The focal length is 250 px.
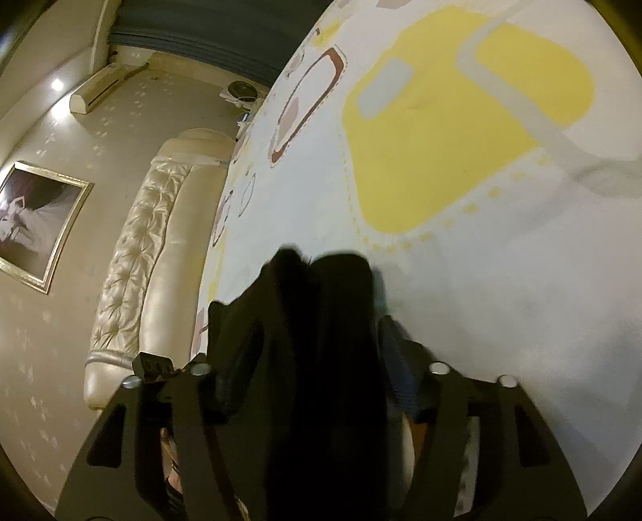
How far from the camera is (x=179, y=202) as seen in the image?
121.6cm

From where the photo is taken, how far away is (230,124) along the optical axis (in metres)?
2.004

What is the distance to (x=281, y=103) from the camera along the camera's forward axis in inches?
23.93

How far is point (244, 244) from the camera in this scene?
46.6cm

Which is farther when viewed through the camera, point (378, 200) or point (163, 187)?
point (163, 187)

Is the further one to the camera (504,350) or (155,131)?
(155,131)

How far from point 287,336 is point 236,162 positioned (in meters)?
1.282

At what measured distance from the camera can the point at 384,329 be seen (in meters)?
0.100

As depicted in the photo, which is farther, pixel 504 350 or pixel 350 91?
pixel 350 91

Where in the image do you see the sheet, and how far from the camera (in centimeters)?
[481, 280], 8.3 centimeters

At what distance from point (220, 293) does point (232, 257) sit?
0.112m

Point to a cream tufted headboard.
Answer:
(140, 249)

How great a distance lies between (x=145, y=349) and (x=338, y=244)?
3.590 ft

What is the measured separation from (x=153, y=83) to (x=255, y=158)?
2.676 m

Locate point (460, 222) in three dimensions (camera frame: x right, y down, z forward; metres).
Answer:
(0.063, -0.016, 0.098)

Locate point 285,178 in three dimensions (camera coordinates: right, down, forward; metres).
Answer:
(-0.052, -0.115, 0.340)

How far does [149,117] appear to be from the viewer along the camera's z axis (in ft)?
5.329

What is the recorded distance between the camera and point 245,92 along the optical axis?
6.705 feet

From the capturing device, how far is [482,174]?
9.0 centimetres

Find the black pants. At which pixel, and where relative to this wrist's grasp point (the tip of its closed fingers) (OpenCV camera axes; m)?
(321, 320), offset (-0.001, -0.005, -0.009)
